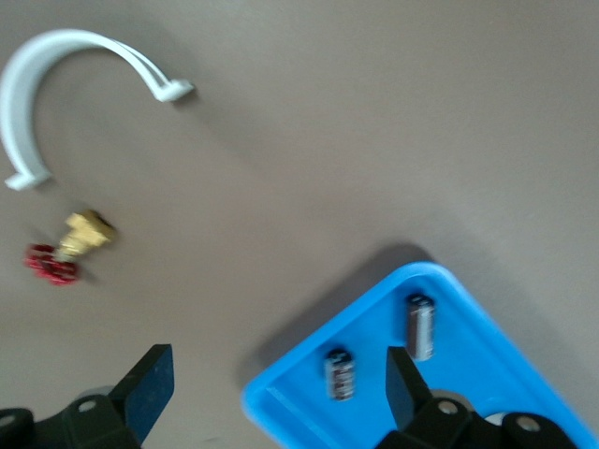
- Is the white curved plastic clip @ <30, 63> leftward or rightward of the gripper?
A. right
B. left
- B
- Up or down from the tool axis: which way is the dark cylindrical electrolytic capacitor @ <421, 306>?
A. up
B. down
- B
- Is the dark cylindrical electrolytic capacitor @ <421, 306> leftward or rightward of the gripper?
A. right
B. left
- A
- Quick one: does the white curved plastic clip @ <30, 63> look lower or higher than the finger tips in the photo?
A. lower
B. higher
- B
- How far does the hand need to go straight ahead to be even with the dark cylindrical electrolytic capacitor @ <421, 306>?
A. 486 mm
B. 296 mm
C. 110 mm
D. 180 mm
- D
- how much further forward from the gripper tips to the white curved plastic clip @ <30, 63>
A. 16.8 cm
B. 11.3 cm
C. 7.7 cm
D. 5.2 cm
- A
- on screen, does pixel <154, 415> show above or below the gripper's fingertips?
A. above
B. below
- B
